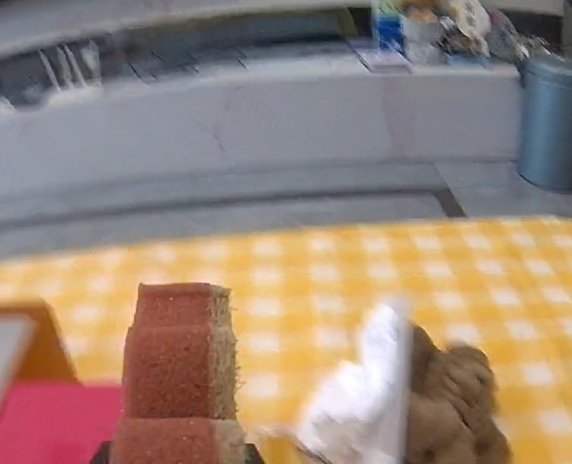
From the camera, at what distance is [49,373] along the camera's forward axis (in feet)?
1.188

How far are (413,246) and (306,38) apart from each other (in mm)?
1386

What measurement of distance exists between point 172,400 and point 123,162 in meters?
1.716

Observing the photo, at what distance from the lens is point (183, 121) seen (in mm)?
1677

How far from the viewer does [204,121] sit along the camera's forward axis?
168.1 cm

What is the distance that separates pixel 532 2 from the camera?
172.0 centimetres

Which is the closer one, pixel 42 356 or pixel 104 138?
pixel 42 356

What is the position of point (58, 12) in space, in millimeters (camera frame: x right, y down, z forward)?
(-728, -779, 1682)

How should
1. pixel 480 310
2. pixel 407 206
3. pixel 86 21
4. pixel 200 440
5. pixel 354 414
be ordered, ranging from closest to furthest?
pixel 200 440 → pixel 354 414 → pixel 480 310 → pixel 407 206 → pixel 86 21

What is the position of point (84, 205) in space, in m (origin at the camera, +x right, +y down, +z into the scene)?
(-0.619, -0.094, 1.651)

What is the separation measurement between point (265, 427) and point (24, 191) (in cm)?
163.9

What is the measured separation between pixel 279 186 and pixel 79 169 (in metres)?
0.659

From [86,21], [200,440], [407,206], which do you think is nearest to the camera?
[200,440]

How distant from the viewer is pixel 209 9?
172.8 centimetres

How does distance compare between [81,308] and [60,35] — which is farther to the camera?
[60,35]

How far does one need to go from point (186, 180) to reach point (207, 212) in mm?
233

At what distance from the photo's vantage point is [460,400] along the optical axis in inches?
13.77

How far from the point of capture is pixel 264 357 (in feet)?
1.554

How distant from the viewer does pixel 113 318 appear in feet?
1.744

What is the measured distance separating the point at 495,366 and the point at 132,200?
1.379 metres

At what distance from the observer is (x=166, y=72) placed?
5.783 ft

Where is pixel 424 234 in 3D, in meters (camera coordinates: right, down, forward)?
(0.161, -0.001, 0.633)

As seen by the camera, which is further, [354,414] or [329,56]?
[329,56]
